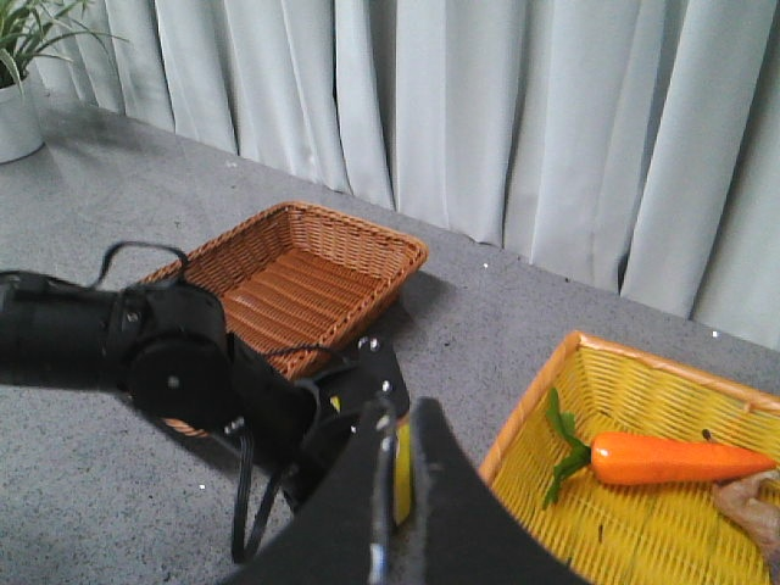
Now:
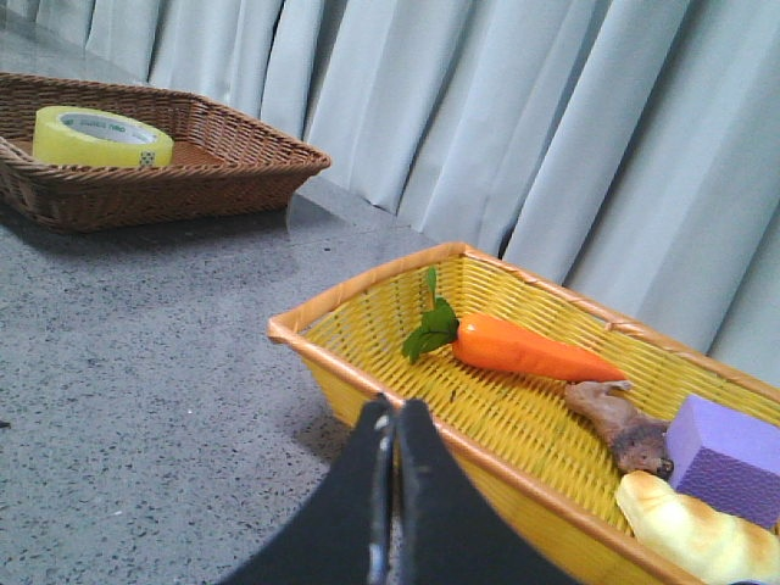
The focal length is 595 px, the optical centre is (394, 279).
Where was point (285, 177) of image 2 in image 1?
[392, 292]
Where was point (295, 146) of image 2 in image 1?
[390, 238]
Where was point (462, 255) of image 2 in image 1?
[579, 346]
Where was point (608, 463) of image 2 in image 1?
[766, 576]
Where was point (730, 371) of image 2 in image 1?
out of view
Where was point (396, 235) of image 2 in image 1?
[508, 283]
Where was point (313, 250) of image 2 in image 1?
[435, 351]
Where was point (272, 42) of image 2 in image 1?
[337, 106]
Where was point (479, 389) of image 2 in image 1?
[625, 512]
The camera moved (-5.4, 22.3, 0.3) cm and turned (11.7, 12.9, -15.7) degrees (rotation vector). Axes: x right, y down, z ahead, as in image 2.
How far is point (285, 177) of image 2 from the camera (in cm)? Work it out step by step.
In image 1: (392, 292)
Lens distortion: small
Without the rotation = (392, 292) rotated by (-11.7, -12.9, 15.7) degrees = (234, 397)
Disparity in y = 397 - 177 = 220 px
Pixels from centre = 397 - 279 = 118 px
Depth = (focal length · move down - pixels from centre · move ahead) / disparity = (595 · 22.3 - 118 · 0.3) / 220 = (13268.5 - 35.4) / 220 = 13233.1 / 220 = 60.2 cm
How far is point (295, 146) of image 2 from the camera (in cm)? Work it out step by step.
In image 1: (390, 238)
Lens distortion: small
Without the rotation = (390, 238) rotated by (-11.7, -12.9, 15.7) degrees = (249, 341)
Disparity in y = 341 - 146 = 195 px
Pixels from centre = 341 - 279 = 62 px
Depth = (focal length · move down - pixels from centre · move ahead) / disparity = (595 · 22.3 - 62 · 0.3) / 195 = (13268.5 - 18.6) / 195 = 13249.9 / 195 = 67.9 cm
